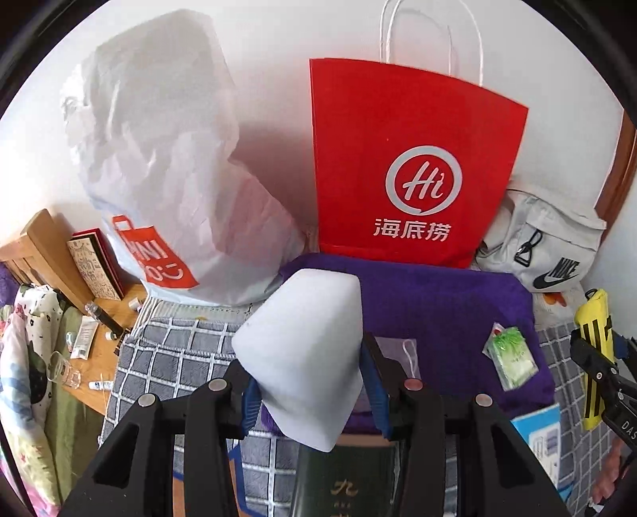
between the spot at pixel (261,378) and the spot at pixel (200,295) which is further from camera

the spot at pixel (200,295)

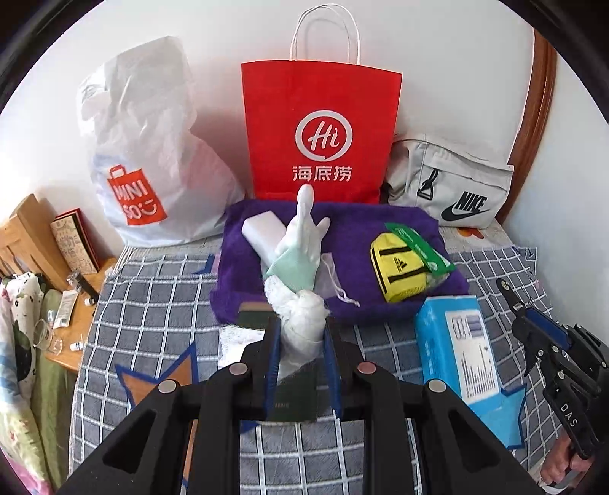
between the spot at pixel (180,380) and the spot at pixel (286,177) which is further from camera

the spot at pixel (286,177)

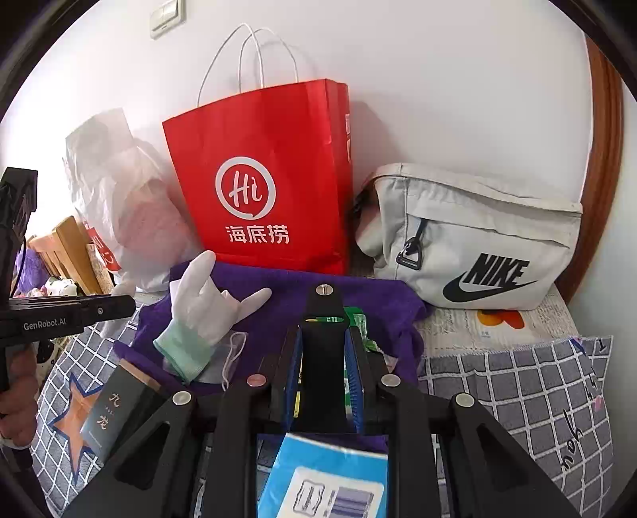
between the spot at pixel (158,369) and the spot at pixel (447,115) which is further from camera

the spot at pixel (447,115)

